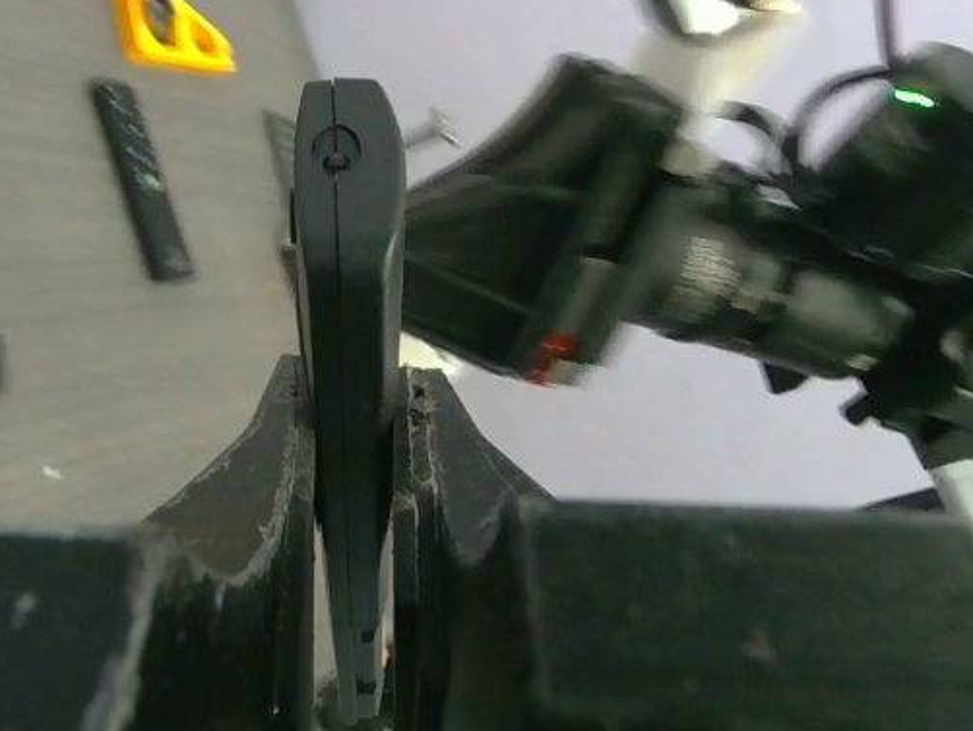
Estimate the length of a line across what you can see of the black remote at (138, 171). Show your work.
True span ≈ 15.1 cm
Opposite edges: (109, 79), (174, 280)
Span in pixels = √((174 − 109)² + (280 − 79)²) = 211 px
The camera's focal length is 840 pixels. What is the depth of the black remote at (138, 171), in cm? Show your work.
Distance = focal length × true span / span in pixels = 840 × 15.1 / 211 = 60.1 cm
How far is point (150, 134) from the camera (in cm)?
63.6
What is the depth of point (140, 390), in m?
0.531
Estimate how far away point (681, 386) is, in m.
0.841
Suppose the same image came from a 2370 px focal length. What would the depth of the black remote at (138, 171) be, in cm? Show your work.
Distance = focal length × true span / span in pixels = 2370 × 15.1 / 211 = 169.6 cm
